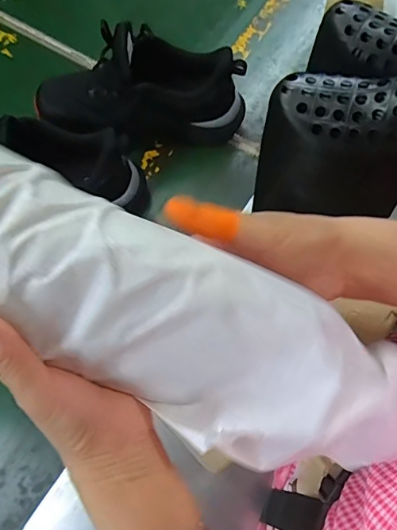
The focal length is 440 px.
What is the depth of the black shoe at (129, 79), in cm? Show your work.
Edge pixels: (40, 84), (242, 122)
Physical size across the line of sight ≈ 30.6 cm
Apparent size = √((242 − 40)² + (122 − 84)²) = 206 px
Depth = focal length × physical size ÷ apparent size = 440 × 30.6 ÷ 206 = 65.4 cm
